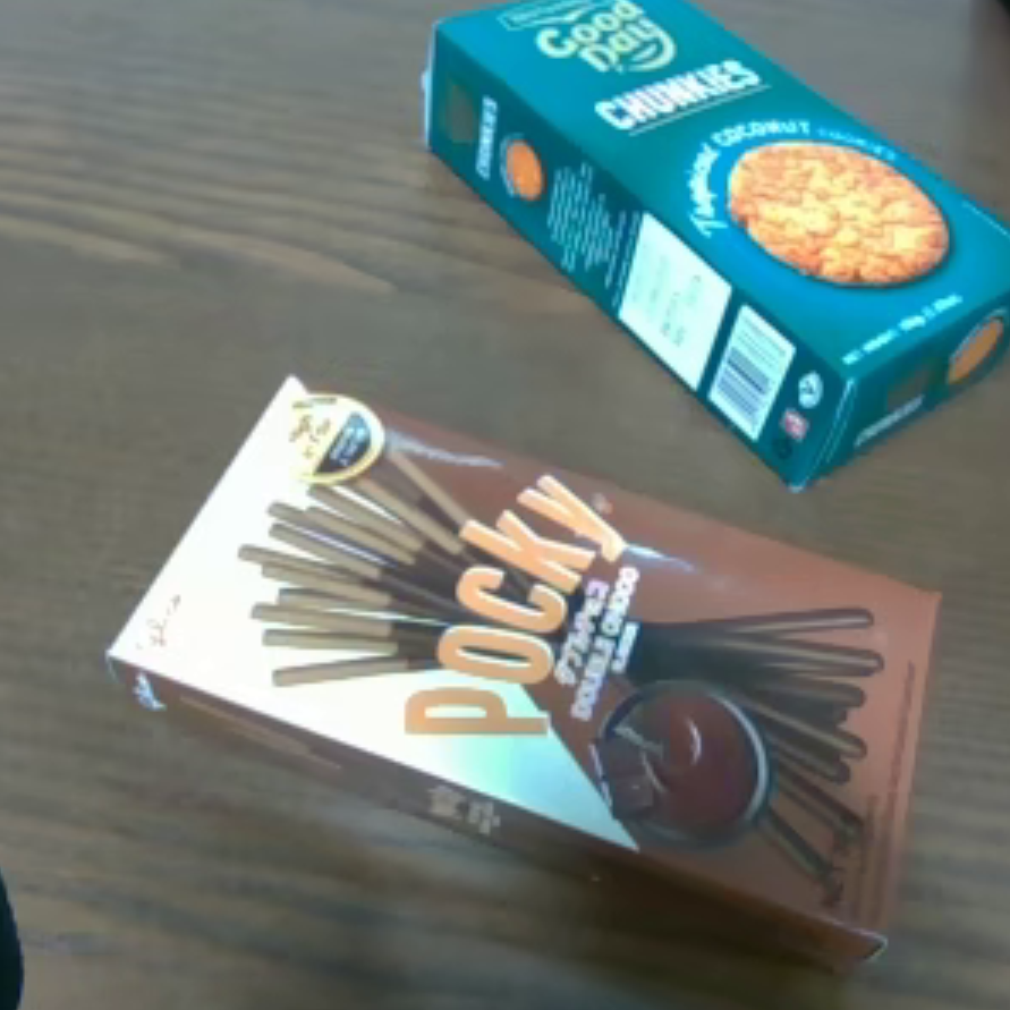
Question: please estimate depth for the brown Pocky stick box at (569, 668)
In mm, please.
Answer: approx. 207 millimetres

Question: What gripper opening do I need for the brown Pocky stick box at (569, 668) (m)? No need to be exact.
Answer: approx. 0.08 metres

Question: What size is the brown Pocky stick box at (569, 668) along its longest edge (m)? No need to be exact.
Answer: approx. 0.14 metres

